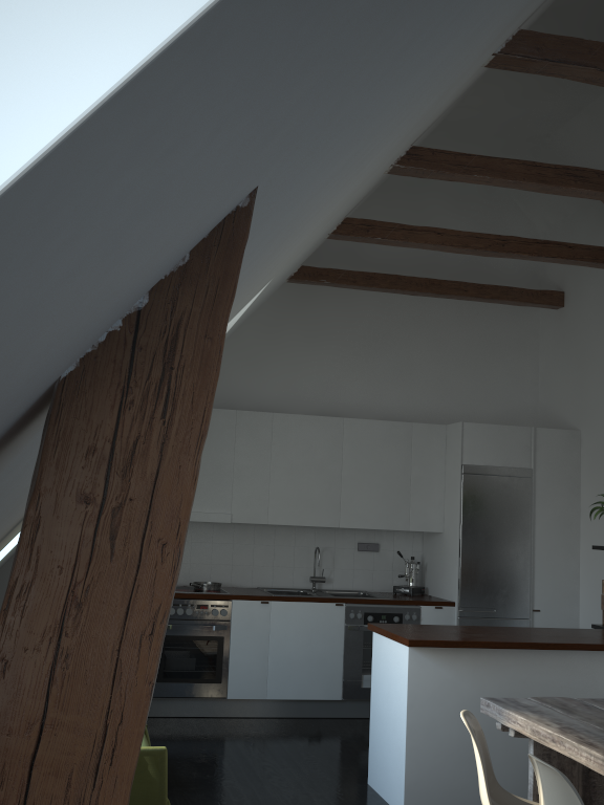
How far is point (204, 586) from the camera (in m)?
7.391
